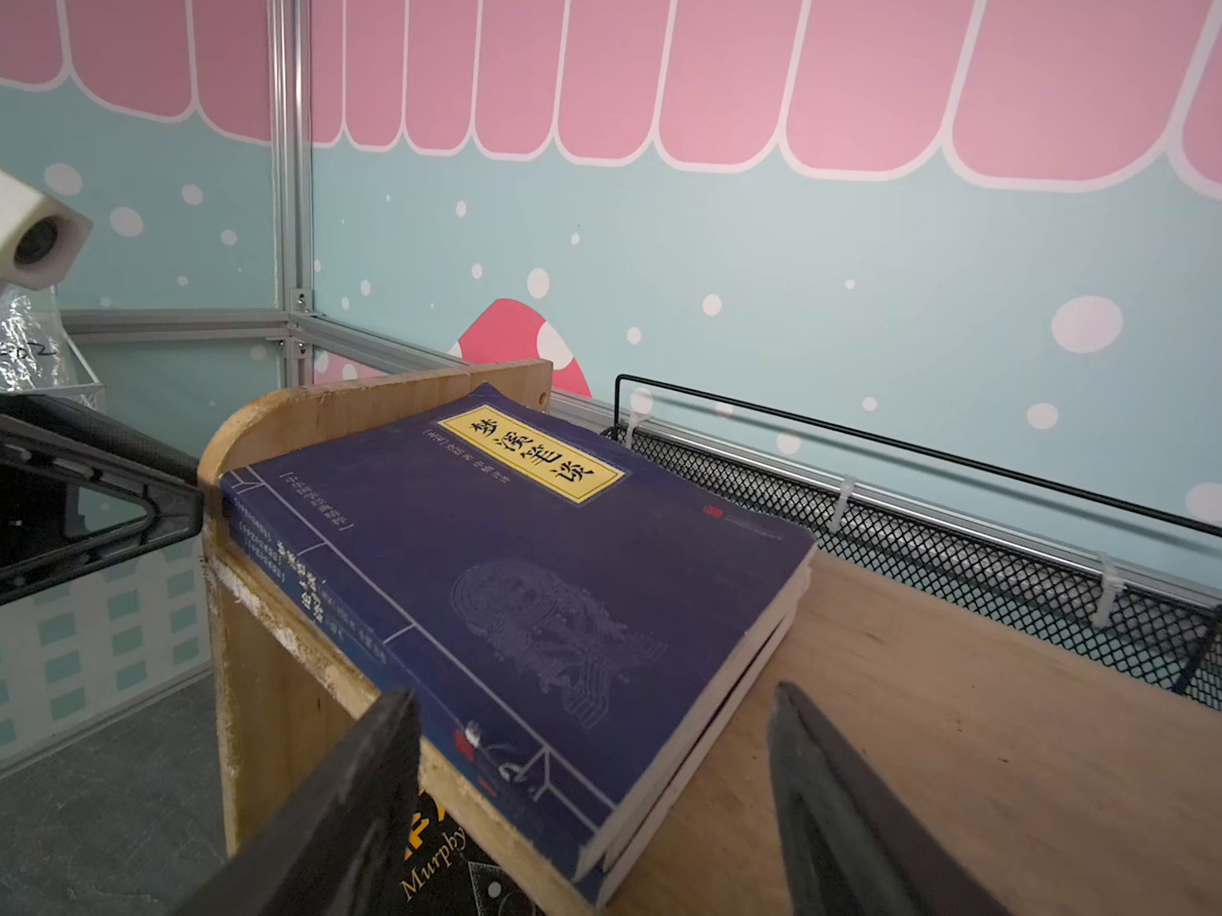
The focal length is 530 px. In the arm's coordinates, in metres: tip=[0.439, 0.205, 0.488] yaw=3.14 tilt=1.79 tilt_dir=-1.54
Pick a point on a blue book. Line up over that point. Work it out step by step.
Blue book: pixel (523, 575)
Going straight down, the gripper lands at: (562, 864)
Gap right in the image ≈ -0.018 m
Gap up in the image ≈ 0.080 m
Image right, in the arm's axes = (cos(yaw), sin(yaw)) = (cos(3.14), sin(3.14)) = (-1.000, 0.002)
Image up, in the arm's axes = (-sin(yaw), cos(yaw)) = (-0.002, -1.000)
Move = gap right * image right + gap up * image up = -0.018 * (-1.000, 0.002) + 0.080 * (-0.002, -1.000) = (0.018, -0.080) m
Target = tip + move = (0.439, 0.205) + (0.018, -0.080) = (0.457, 0.125) m
Length of the move = sqrt(0.018^2 + (-0.080)^2) = 0.082 m
Lined up before the move (within 0.02 m)? 0.082 >= 0.02, so no
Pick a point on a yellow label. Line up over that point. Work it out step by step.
Yellow label: pixel (507, 440)
Going straight down, the gripper lands at: (562, 864)
Gap right in the image ≈ -0.036 m
Gap up in the image ≈ 0.167 m
Image right, in the arm's axes = (cos(yaw), sin(yaw)) = (cos(3.14), sin(3.14)) = (-1.000, 0.002)
Image up, in the arm's axes = (-sin(yaw), cos(yaw)) = (-0.002, -1.000)
Move = gap right * image right + gap up * image up = -0.036 * (-1.000, 0.002) + 0.167 * (-0.002, -1.000) = (0.036, -0.167) m
Target = tip + move = (0.439, 0.205) + (0.036, -0.167) = (0.475, 0.038) m
Length of the move = sqrt(0.036^2 + (-0.167)^2) = 0.171 m
Lined up before the move (within 0.02 m)? 0.171 >= 0.02, so no
